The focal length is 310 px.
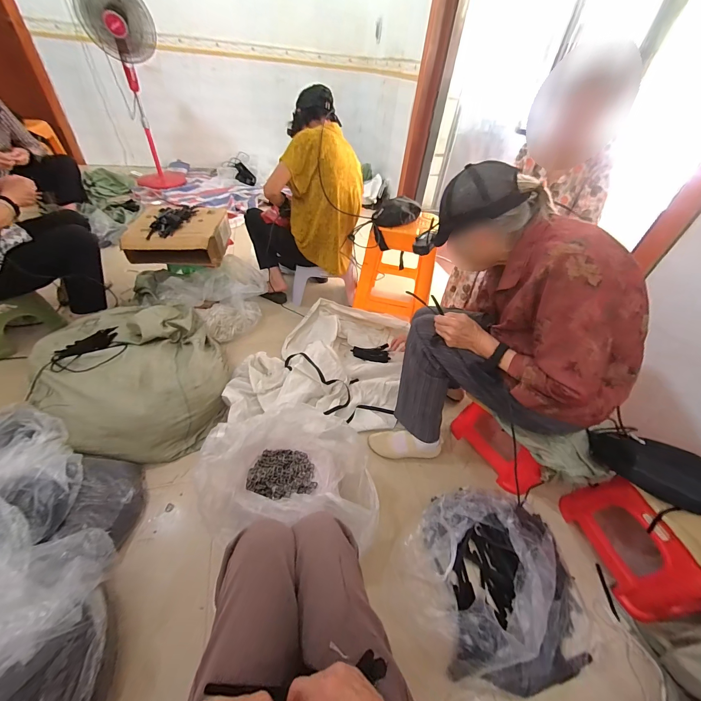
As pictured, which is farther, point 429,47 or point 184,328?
point 429,47

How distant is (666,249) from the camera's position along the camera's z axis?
92.5 cm

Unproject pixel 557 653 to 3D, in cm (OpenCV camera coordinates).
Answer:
(49.4, 72.3, 73.2)

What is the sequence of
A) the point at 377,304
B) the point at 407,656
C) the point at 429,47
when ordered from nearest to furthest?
1. the point at 407,656
2. the point at 377,304
3. the point at 429,47

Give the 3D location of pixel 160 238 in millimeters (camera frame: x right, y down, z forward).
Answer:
(-848, -500, 1369)

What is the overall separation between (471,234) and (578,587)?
981 millimetres

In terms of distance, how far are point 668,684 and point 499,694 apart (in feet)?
1.40

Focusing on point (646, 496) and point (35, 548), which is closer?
point (35, 548)

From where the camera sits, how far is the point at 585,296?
581 mm

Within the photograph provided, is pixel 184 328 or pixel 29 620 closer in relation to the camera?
pixel 29 620

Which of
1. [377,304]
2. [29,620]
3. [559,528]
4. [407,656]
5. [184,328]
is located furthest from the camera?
[377,304]

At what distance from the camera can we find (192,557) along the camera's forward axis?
804 mm

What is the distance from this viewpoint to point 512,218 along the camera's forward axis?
0.68 meters

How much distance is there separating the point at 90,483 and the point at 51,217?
112.5cm

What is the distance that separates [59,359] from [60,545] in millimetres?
620

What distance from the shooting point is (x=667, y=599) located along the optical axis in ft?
2.49

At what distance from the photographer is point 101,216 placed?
6.897ft

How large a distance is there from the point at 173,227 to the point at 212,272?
253mm

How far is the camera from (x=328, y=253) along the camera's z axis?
56.56 inches

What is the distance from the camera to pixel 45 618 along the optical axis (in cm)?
54.5

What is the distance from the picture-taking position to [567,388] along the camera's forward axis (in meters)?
0.62

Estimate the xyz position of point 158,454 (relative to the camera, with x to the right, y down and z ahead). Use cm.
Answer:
(-59.4, 32.3, 95.1)

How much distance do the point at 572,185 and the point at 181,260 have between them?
1657 mm
